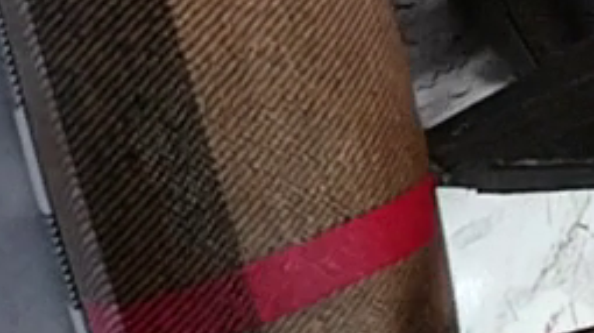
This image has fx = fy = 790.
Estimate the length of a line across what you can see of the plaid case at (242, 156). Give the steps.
Actual span ~ 5.8 cm
Edge pixels: (46, 207), (412, 114)
Span in pixels = sqrt((412 - 46)**2 + (207 - 114)**2) = 378 px
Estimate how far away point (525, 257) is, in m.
0.195
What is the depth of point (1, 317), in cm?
12.6
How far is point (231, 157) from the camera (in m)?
0.105
